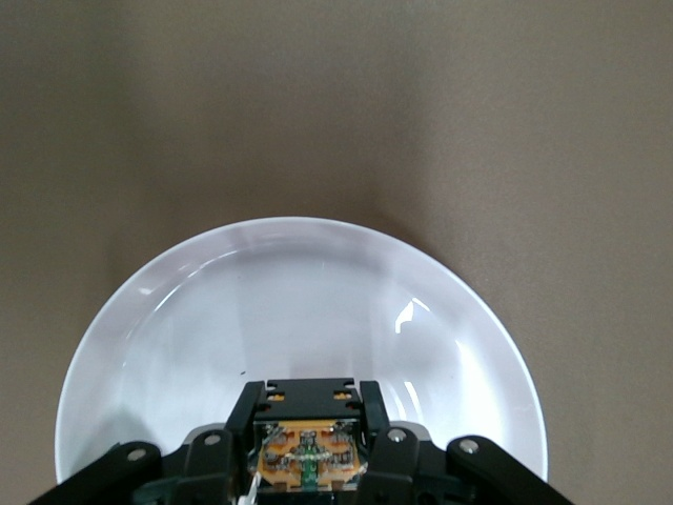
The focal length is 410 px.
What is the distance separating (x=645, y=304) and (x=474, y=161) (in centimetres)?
8.8

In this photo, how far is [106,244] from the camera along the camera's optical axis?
0.168 metres

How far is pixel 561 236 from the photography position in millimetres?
159

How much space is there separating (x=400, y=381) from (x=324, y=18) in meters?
0.145

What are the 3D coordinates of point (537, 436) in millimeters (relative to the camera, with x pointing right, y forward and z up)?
(73, 148, -67)

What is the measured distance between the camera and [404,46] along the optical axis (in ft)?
0.513

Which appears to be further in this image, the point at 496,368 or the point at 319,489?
the point at 496,368

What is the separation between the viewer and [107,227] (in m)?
0.168

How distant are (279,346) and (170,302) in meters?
0.047

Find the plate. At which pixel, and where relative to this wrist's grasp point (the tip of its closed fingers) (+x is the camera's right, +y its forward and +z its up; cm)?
(306, 285), offset (-0.2, -0.4, 4.7)

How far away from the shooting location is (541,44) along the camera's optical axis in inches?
6.06

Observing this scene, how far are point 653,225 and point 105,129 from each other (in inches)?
8.70

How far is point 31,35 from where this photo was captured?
0.536 feet

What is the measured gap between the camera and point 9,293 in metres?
0.172

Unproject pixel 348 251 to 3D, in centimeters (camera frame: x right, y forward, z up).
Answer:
(0.4, 15.4, 0.1)

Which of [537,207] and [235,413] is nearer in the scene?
[235,413]

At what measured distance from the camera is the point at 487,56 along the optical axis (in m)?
0.155

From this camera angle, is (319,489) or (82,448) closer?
(319,489)
